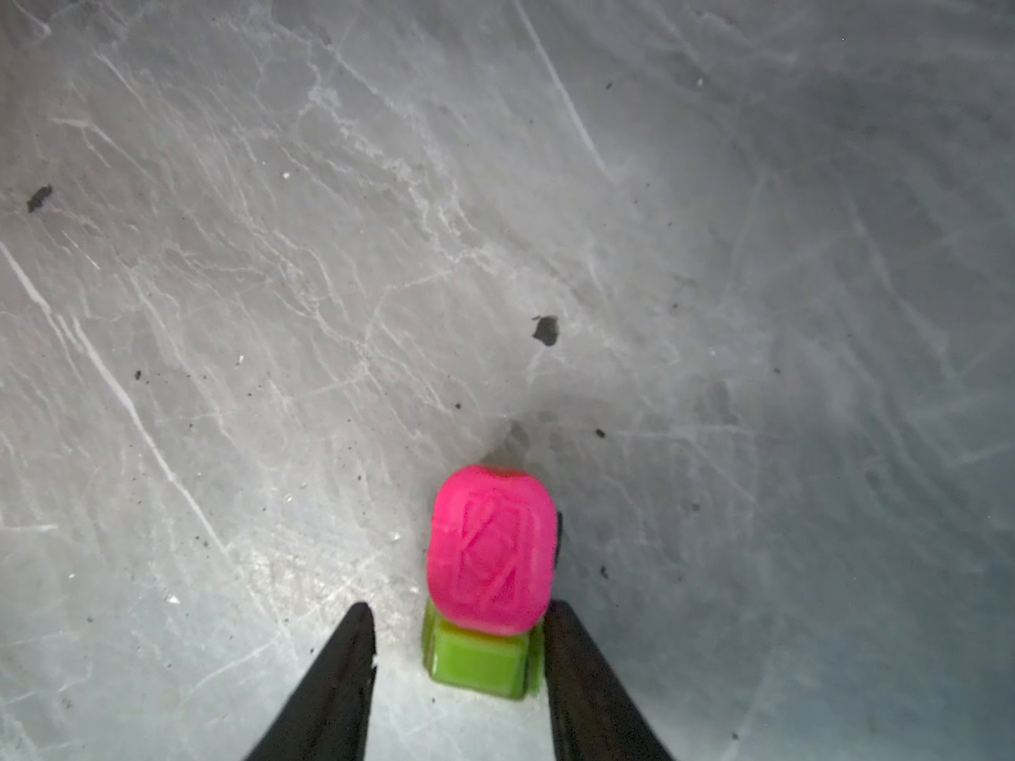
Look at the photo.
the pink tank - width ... 0.9 inches
